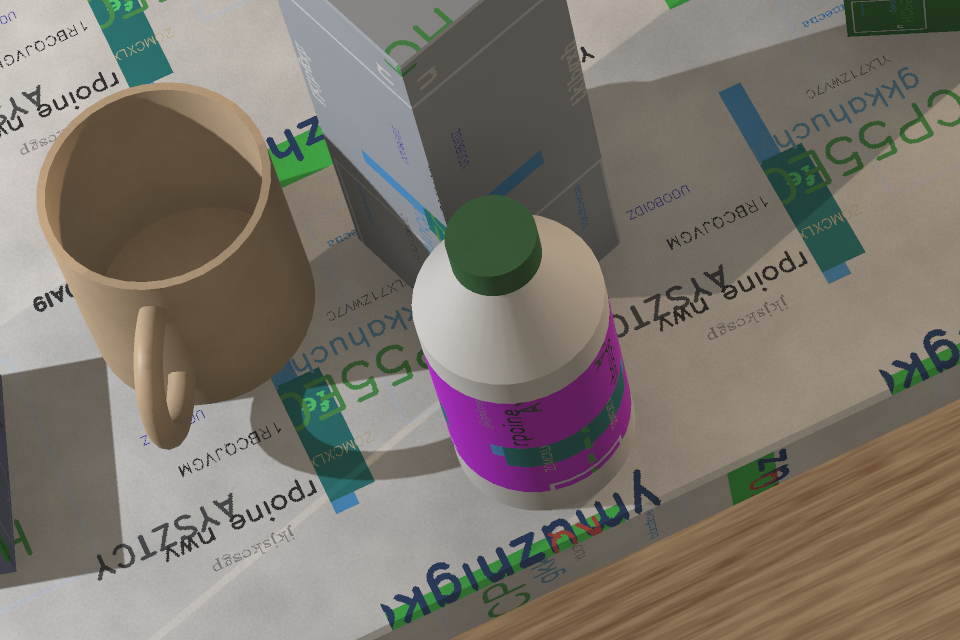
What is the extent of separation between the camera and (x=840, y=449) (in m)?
1.42

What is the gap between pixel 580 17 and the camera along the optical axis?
1493 mm

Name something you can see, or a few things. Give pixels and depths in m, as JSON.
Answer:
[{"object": "bottle", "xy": [524, 356], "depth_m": 1.312}]

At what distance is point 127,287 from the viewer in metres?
1.36

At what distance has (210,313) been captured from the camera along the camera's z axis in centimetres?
138.6

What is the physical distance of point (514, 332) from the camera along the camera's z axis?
1.31 m

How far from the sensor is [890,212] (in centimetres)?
143.6

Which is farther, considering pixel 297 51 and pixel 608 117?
pixel 608 117

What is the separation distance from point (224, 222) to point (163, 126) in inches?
2.35

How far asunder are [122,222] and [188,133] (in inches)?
2.06

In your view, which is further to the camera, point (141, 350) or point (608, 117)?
point (608, 117)

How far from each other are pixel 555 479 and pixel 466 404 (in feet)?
0.19

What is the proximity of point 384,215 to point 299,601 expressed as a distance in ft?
0.45

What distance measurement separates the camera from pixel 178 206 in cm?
147.0

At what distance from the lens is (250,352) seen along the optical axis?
141.8 centimetres

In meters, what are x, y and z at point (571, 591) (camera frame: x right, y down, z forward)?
(0.054, 0.159, 2.376)

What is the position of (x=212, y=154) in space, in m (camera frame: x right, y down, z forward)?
(-0.095, -0.059, 1.436)
